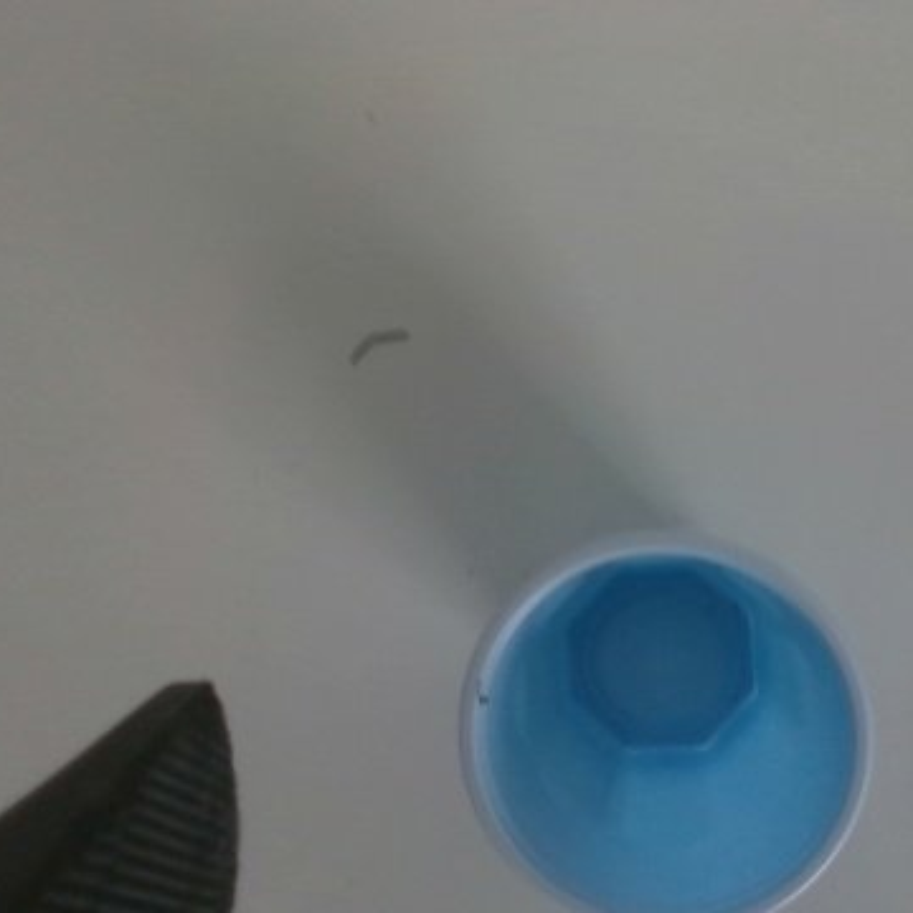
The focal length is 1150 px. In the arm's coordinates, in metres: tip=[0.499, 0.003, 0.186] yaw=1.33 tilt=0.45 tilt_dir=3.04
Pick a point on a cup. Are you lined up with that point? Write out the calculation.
Cup: at (665, 726)
Spot straight below the gripper: (629, 616)
Gap right in the image ≈ 0.007 m
Gap up in the image ≈ -0.026 m
Image right, in the arm's axes = (cos(yaw), sin(yaw)) = (cos(1.33), sin(1.33)) = (0.238, 0.971)
Image up, in the arm's axes = (-sin(yaw), cos(yaw)) = (-0.971, 0.238)
Move = gap right · image right + gap up · image up = 0.007 · (0.238, 0.971) + (-0.026) · (-0.971, 0.238) = (0.027, 0.001) m
New position = tip + move = (0.499, 0.003) + (0.027, 0.001) = (0.526, 0.004) m
Distance to move = √(0.027² + 0.001²) = 0.027 m
Lined up (within 0.02 m)? 0.027 ≥ 0.02, so no
